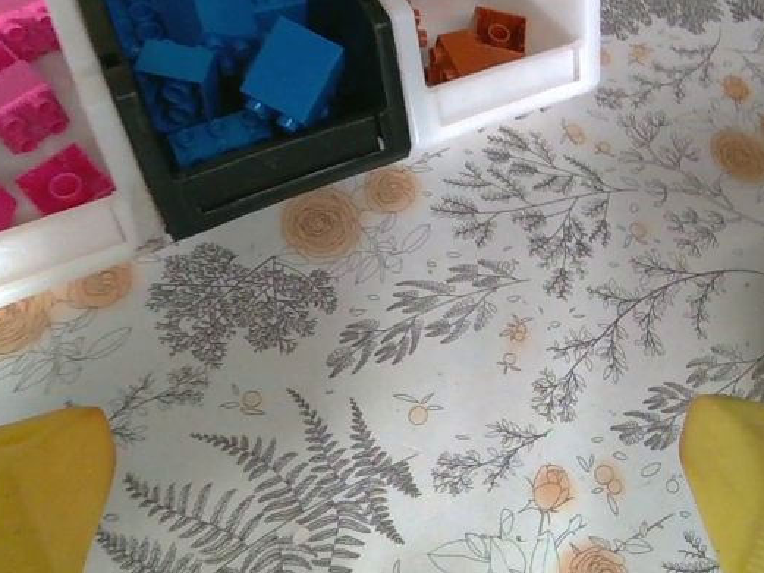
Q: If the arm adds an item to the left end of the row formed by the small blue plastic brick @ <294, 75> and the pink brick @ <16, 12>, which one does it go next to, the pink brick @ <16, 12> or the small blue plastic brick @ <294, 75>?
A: the pink brick
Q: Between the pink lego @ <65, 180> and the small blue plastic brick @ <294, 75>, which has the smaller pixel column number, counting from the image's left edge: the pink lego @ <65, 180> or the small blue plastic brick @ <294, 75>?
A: the pink lego
